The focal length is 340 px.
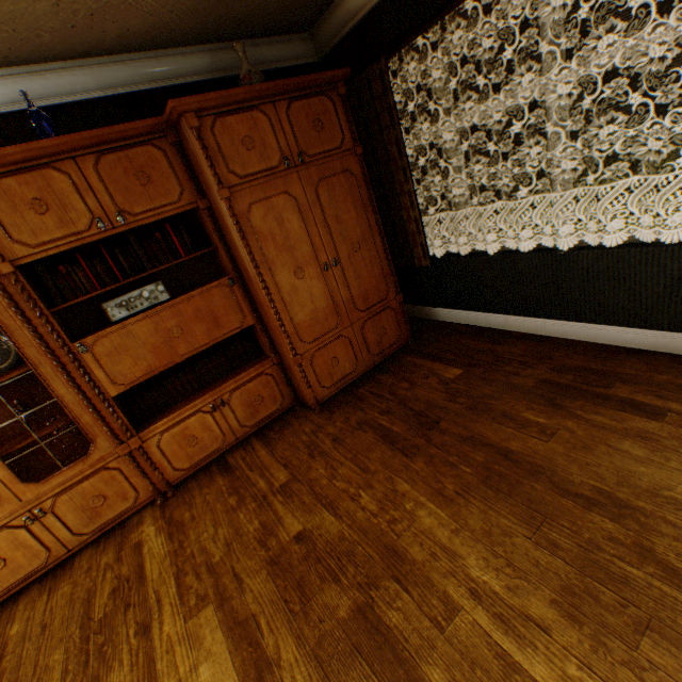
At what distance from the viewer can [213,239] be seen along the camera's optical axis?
9.11 ft

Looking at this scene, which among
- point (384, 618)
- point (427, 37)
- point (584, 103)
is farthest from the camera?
point (584, 103)

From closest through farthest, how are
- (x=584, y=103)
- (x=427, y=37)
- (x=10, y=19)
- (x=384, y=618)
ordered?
1. (x=384, y=618)
2. (x=10, y=19)
3. (x=427, y=37)
4. (x=584, y=103)

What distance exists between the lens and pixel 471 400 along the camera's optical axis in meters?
2.67

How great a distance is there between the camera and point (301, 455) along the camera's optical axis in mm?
2756

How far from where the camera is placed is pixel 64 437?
2682 millimetres

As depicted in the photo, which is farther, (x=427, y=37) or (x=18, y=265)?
(x=427, y=37)

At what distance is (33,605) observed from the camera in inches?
90.4

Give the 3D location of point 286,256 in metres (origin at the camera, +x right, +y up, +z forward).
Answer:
(-0.45, 0.70, 2.81)

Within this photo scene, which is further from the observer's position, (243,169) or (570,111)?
(570,111)

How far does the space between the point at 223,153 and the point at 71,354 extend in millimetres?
1737

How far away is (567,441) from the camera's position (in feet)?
6.76

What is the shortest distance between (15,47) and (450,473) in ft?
12.7

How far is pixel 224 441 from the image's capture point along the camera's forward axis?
3.03 m

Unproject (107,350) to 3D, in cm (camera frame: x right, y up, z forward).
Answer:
(-168, -7, 245)

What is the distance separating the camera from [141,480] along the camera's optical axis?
8.91 feet

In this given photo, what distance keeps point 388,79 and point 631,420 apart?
3207 millimetres

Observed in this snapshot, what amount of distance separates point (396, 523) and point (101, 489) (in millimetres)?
2215

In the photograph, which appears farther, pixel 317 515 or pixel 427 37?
pixel 427 37

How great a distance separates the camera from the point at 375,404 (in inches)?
120

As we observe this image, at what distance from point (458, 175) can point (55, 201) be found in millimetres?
3133

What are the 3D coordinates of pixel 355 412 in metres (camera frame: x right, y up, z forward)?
(0.13, -0.64, 3.02)

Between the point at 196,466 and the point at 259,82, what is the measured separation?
10.4 ft
